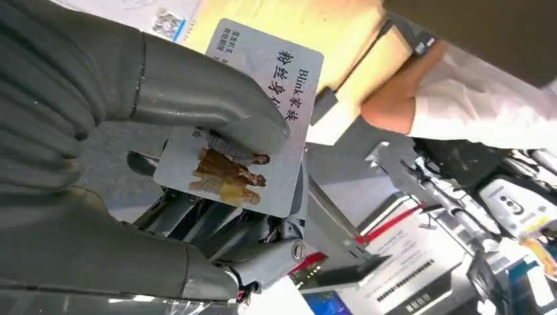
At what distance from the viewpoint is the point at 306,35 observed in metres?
0.46

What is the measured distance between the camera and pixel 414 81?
2.378 feet

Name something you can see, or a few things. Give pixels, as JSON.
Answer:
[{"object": "card", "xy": [284, 161]}]

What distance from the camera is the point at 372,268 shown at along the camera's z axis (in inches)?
49.29
